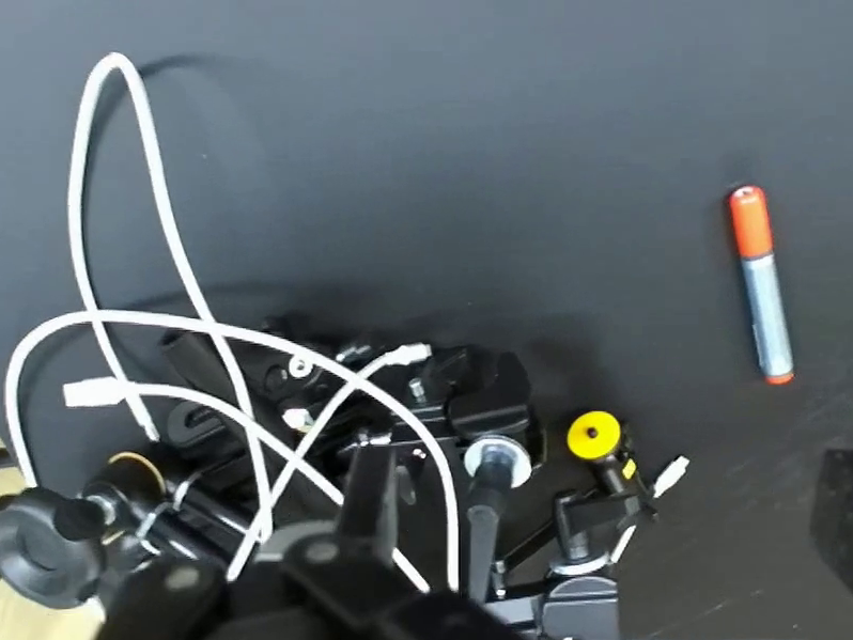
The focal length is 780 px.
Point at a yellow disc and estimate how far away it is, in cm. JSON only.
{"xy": [594, 431], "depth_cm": 49.4}
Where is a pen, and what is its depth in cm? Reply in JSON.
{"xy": [746, 199], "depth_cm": 43.9}
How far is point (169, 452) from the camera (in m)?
0.515
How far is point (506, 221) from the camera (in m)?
0.460
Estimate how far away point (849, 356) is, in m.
0.508
